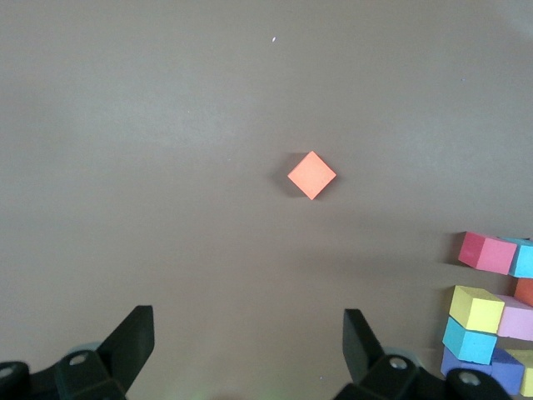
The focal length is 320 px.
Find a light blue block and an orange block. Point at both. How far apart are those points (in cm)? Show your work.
Light blue block: pixel (472, 346), depth: about 60.6 cm
Orange block: pixel (311, 175), depth: about 56.6 cm
Difference across the image: about 44.6 cm
Depth difference = 60.6 - 56.6 = 4.0 cm
Distance = sqrt(difference across the image^2 + depth difference^2) = sqrt(44.6^2 + 4.0^2) = 44.8 cm
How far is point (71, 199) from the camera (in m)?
0.638
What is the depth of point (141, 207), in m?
0.639
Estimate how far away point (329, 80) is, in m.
0.601
